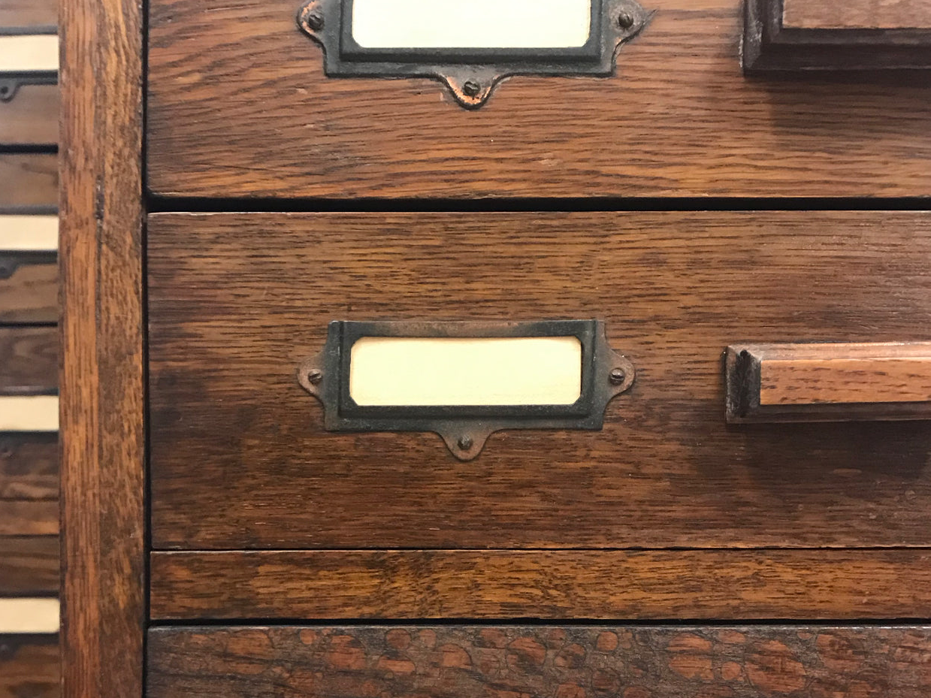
What's the depth of the tarnished brass card holder @ (466,417) in this frame? Reply in plain English.
About 34.9 centimeters.
The tarnished brass card holder @ (466,417) — real length? Reply in plain English.
Estimated 9.2 centimeters.
